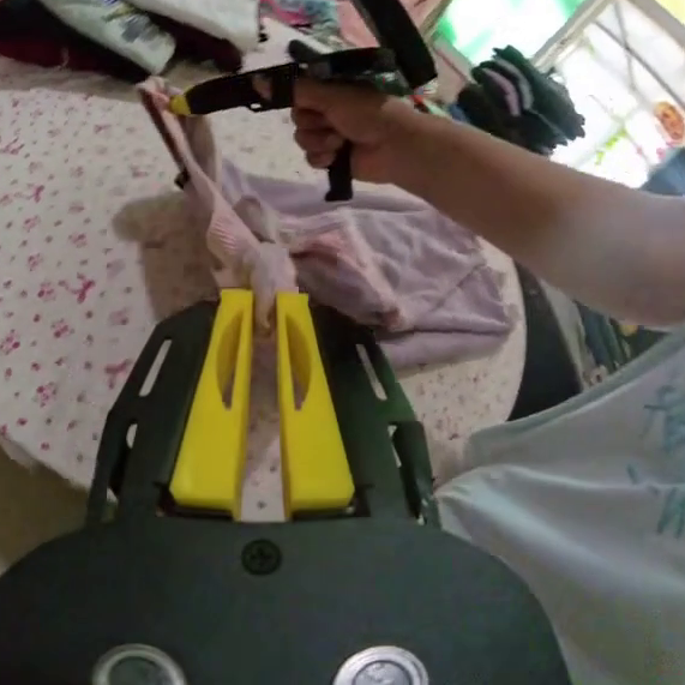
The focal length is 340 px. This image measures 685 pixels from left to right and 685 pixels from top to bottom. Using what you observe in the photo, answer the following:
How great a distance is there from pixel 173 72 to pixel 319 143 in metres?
0.410

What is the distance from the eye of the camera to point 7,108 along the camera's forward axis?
19.9cm

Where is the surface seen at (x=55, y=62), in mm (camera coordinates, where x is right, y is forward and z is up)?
(-379, 238, 384)

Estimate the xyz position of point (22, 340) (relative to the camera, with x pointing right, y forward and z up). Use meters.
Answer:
(-0.242, 0.181, -0.008)

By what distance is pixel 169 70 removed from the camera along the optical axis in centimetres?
38.5

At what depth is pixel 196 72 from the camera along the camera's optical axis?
0.419 meters

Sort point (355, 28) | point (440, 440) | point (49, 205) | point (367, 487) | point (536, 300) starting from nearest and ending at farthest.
point (367, 487) → point (49, 205) → point (440, 440) → point (536, 300) → point (355, 28)

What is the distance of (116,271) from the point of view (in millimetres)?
248

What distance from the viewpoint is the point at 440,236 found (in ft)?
1.834

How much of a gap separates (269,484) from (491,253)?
2.420 ft

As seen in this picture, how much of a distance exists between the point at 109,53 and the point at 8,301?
36.7 cm

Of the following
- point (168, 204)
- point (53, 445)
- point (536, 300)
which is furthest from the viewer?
point (536, 300)

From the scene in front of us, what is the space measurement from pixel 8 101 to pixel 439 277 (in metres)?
0.658

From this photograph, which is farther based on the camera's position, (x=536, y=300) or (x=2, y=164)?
(x=536, y=300)

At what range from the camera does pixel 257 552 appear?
0.171ft

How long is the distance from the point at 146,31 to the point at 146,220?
1.029 feet

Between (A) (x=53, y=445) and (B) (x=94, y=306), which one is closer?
(A) (x=53, y=445)

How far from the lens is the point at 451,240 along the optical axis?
568 millimetres

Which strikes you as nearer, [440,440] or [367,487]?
[367,487]

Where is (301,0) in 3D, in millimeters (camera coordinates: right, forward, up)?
(-91, 1112, 1673)

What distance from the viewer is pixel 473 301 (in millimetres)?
540

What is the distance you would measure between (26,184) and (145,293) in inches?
7.14

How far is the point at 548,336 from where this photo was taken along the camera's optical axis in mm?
798
